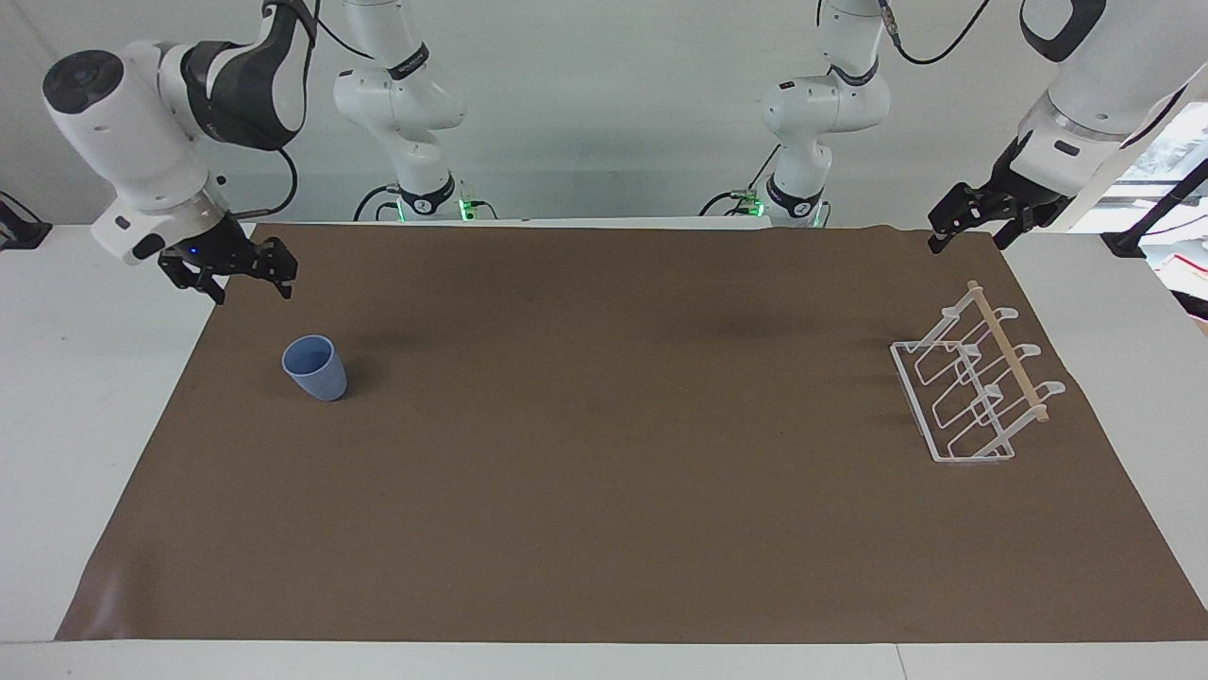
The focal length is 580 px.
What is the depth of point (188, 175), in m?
0.609
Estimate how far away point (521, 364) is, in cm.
104.1
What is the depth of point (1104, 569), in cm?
85.5
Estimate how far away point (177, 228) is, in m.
0.627
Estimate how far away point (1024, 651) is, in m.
0.788
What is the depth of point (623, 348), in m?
1.067
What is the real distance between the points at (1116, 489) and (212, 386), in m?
1.499
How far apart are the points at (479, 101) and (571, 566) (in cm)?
135.4
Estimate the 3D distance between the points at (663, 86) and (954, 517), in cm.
130.8
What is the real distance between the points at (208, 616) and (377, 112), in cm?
87.1
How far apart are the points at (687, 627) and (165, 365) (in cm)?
97.6
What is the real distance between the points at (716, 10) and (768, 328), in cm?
90.8
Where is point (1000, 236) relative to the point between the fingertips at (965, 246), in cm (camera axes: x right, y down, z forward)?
4.3, -1.2, -0.3
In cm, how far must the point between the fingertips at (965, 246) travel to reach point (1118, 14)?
30.0
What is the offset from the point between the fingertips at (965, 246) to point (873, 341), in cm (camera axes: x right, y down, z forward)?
3.2, 12.4, 32.6
